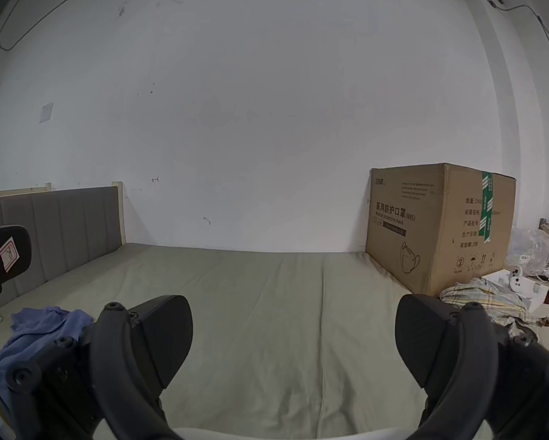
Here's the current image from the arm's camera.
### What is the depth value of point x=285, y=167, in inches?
Point x=285, y=167 lies at roughly 44.1 in from the camera.

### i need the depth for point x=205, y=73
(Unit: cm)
Point x=205, y=73 sits 101.1 cm from the camera.

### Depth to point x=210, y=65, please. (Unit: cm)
Point x=210, y=65 lies at roughly 100.2 cm from the camera.

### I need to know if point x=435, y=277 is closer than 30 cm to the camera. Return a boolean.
False

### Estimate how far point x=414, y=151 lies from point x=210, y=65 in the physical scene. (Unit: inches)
The estimated distance from point x=414, y=151 to point x=210, y=65 is 52.3 in.

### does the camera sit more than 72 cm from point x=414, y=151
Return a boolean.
True

